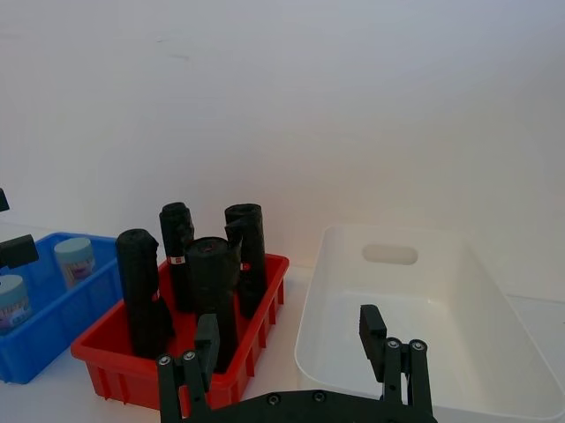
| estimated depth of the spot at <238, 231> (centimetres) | 43.0 |
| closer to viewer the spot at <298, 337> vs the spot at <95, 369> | spot at <298, 337> |
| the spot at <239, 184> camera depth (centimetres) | 60.4 |
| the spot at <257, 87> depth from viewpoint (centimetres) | 53.4 |
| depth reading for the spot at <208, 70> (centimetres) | 54.5 |
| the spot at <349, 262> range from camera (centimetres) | 53.2 |
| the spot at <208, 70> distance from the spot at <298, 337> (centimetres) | 43.2 |
